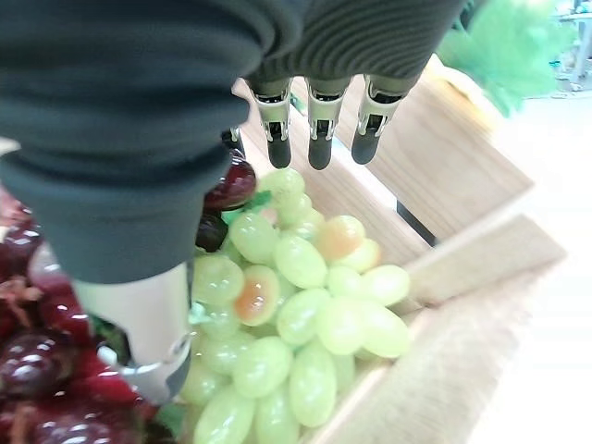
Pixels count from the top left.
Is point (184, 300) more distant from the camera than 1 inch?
Yes.
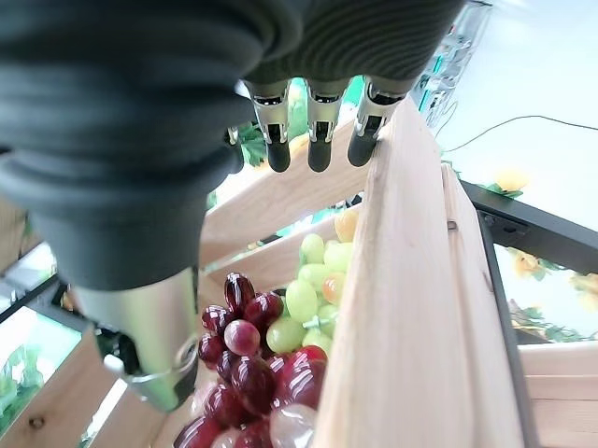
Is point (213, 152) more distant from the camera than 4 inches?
No.
